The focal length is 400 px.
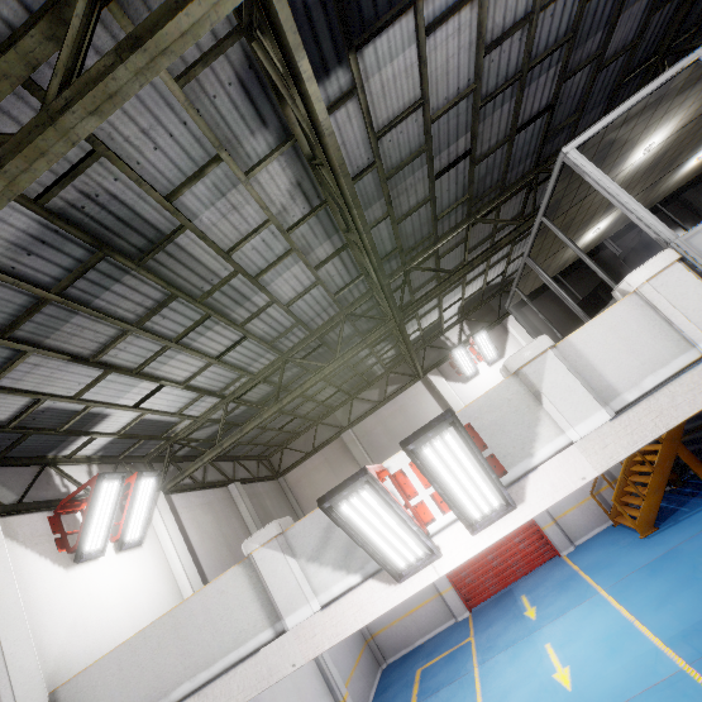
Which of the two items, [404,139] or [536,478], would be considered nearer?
[536,478]

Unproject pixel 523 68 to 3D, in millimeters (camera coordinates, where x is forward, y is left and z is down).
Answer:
(6874, -2791, -4584)

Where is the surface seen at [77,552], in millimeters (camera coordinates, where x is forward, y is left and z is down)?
(7022, 4949, 3647)

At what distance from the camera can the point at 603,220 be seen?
934cm

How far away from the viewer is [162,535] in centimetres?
920

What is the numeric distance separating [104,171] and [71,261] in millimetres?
1294

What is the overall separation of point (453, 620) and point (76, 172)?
55.8 feet

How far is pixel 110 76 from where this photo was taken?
2718 mm

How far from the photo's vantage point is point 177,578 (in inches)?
349

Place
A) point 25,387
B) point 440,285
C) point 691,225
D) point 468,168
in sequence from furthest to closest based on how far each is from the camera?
point 691,225, point 440,285, point 468,168, point 25,387

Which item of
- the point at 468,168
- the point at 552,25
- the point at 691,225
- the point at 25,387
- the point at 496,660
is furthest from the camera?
the point at 691,225

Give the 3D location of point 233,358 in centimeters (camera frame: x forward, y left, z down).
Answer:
(913, 269, 19)

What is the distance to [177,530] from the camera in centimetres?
958

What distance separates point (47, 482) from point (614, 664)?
11.6 meters

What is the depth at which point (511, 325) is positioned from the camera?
54.3 ft

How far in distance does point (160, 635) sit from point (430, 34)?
8676 mm

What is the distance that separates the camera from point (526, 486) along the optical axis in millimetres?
4601

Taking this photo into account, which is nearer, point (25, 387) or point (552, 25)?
point (25, 387)

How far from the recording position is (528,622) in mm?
11325

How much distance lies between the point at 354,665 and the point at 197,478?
8179mm

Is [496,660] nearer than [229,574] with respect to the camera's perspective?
No

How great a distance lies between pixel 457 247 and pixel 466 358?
6.10 m

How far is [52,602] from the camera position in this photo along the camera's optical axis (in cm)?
633
